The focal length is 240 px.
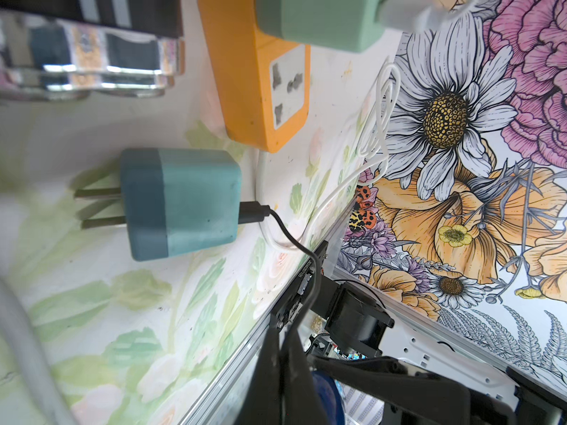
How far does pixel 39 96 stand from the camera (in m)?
0.055

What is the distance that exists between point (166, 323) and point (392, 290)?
0.733 meters

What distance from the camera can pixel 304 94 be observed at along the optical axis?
14.7cm

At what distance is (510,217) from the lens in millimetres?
503

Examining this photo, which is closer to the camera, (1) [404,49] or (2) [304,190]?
(2) [304,190]

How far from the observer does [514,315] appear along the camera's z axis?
584mm

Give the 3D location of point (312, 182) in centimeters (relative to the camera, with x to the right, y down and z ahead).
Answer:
(3.6, -3.7, 30.5)

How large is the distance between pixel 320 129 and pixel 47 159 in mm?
231

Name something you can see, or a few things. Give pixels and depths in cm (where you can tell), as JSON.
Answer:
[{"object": "black cable", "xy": [286, 230]}, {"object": "teal adapter", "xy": [179, 202], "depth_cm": 9.8}]

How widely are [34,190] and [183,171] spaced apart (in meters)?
0.047

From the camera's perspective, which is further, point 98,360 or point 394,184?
point 394,184

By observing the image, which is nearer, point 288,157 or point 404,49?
point 288,157

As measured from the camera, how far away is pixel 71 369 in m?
0.117

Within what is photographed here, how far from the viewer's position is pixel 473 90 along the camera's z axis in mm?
447

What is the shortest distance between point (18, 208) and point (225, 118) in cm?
9.4

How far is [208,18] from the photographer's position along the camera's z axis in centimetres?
10.2

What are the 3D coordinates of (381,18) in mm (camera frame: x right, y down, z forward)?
(31, -57, 73)

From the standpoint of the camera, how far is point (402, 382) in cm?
12.9
